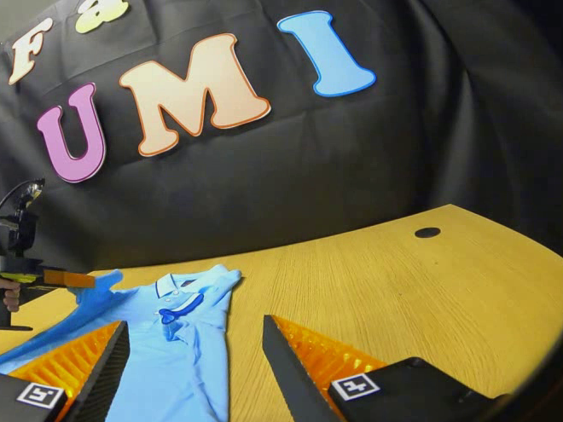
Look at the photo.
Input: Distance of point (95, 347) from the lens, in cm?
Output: 9.1 cm
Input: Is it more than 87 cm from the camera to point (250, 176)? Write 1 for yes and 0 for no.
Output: 0
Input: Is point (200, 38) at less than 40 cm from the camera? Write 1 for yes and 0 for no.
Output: 0
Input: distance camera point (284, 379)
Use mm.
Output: 104 mm
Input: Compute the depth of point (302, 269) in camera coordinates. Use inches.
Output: 19.6 in
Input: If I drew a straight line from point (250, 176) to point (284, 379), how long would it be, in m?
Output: 0.589 m
